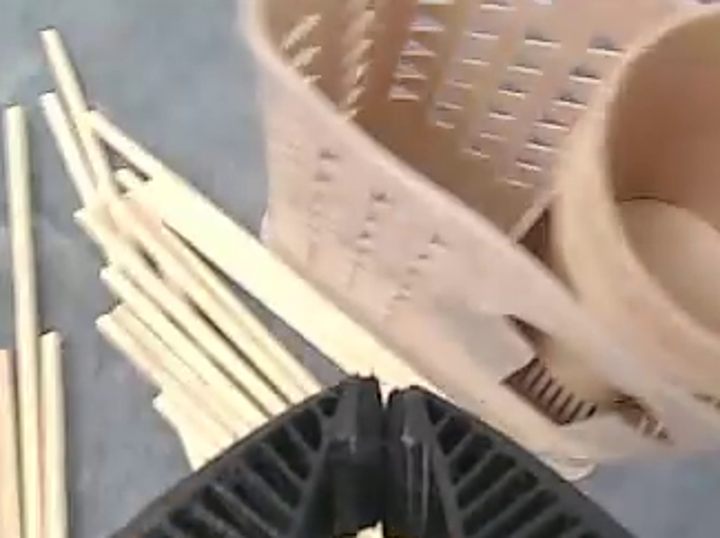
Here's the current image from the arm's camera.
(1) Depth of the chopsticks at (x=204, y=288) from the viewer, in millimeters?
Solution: 349 millimeters or so.
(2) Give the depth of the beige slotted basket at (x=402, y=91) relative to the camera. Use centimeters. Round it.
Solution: Looks like 33 centimeters.
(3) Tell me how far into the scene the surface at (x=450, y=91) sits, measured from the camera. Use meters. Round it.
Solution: Estimated at 0.31 meters.
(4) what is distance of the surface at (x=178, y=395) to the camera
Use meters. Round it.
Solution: I'd say 0.34 meters.
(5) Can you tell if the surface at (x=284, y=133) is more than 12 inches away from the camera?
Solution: no
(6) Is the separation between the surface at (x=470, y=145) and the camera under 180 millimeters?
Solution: no
